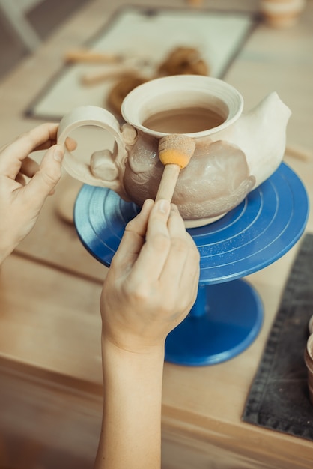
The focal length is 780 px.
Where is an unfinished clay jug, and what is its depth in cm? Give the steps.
Location: (195, 117)
Endpoints: (60, 142), (284, 142)
Size in the image = 284 - 60 = 224 px
True size ~ 20.0 cm
Distance = focal length * true size / size in the image = 780 * 20.0 / 224 = 69.6 cm
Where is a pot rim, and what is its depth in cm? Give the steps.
Location: (181, 97)
Endpoints: (123, 103), (242, 97)
Size in the image = sqrt((242 - 123)**2 + (103 - 97)**2) = 119 px
True size ~ 10.9 cm
Distance = focal length * true size / size in the image = 780 * 10.9 / 119 = 71.4 cm
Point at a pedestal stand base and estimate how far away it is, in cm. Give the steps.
Location: (216, 325)
Endpoints: (171, 362), (256, 293)
Size in the image = sqrt((256 - 171)**2 + (362 - 293)**2) = 109 px
True size ~ 11.0 cm
Distance = focal length * true size / size in the image = 780 * 11.0 / 109 = 78.7 cm
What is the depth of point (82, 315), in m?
0.804
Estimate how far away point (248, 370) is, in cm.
73.5
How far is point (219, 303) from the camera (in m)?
0.812
